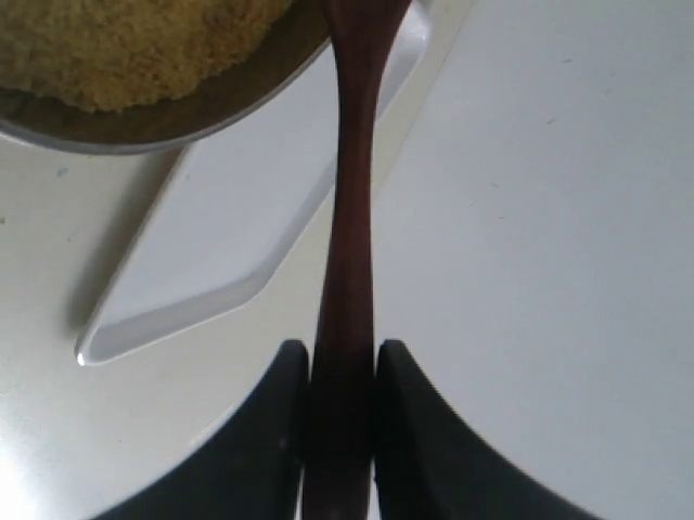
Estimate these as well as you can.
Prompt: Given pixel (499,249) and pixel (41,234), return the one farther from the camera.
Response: pixel (499,249)

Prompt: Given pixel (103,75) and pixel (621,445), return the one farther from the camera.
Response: pixel (621,445)

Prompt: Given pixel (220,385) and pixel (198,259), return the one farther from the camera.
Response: pixel (220,385)

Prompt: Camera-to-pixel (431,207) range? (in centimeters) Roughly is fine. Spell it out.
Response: fifty-four centimetres

